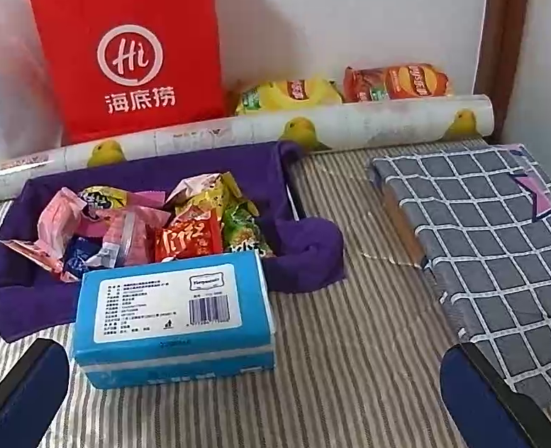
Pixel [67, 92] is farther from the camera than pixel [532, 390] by 230 mm.
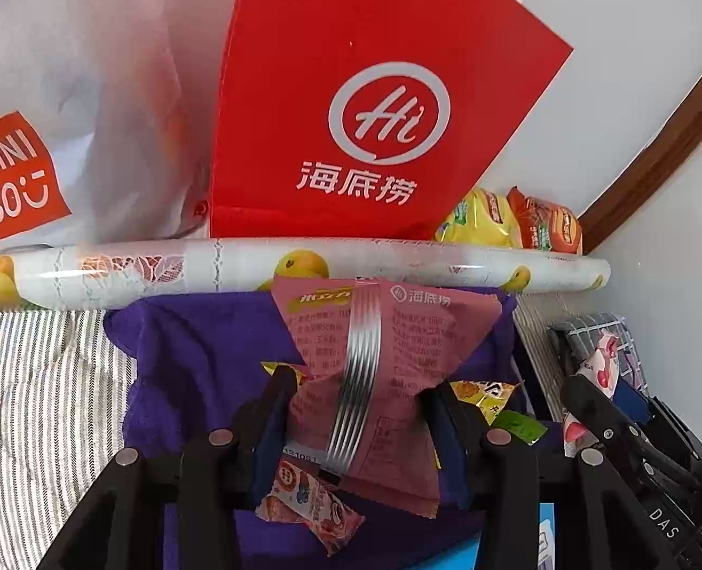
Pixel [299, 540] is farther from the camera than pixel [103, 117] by 42 mm.
